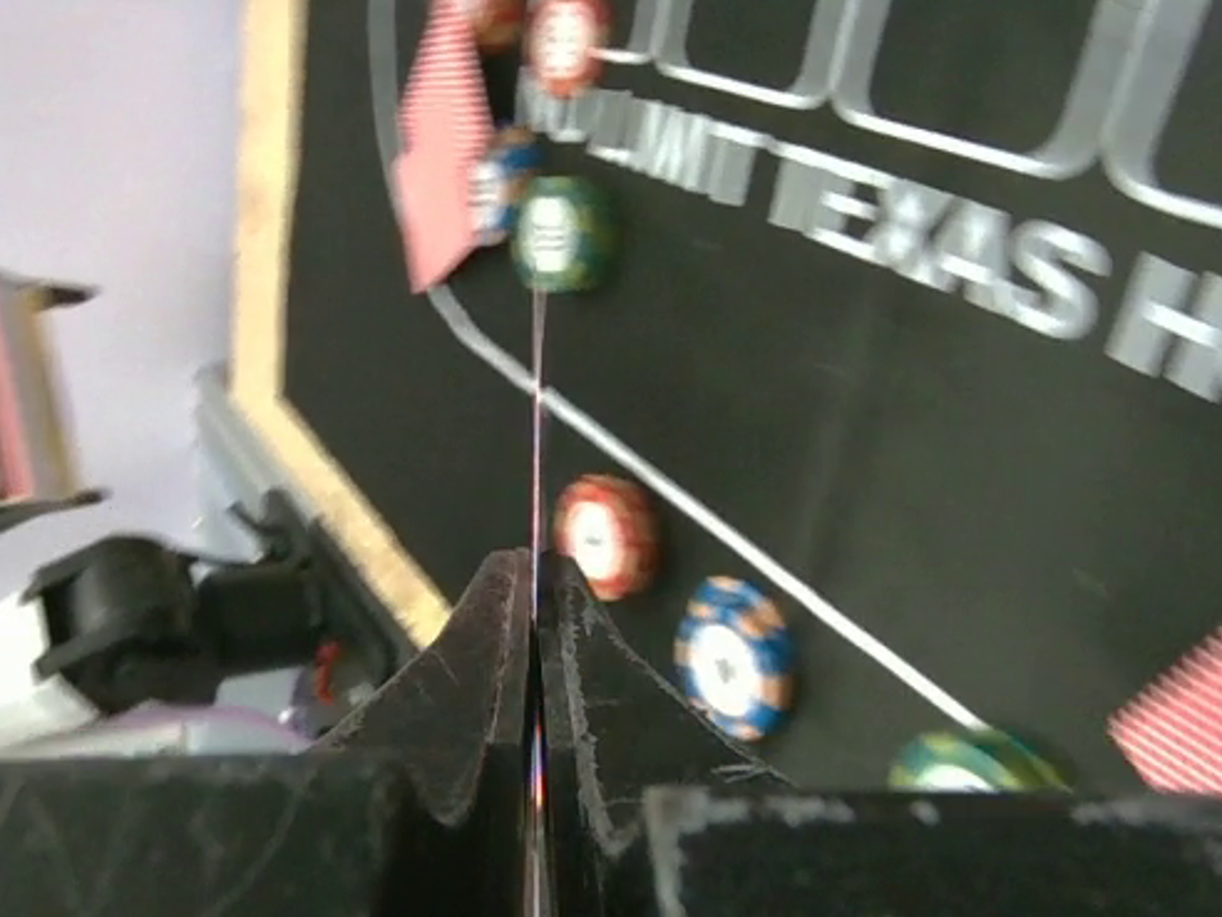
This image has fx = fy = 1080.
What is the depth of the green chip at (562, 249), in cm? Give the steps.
Physical size ≈ 4.0 cm
Edges: (555, 295), (575, 177)
Apparent size = √((575 - 555)² + (295 - 177)²) = 120 px
Distance from the camera = focal length · physical size / apparent size = 1080 · 4.0 / 120 = 36.0 cm
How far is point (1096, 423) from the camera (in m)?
0.224
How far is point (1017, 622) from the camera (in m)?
0.244
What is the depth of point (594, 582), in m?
0.363
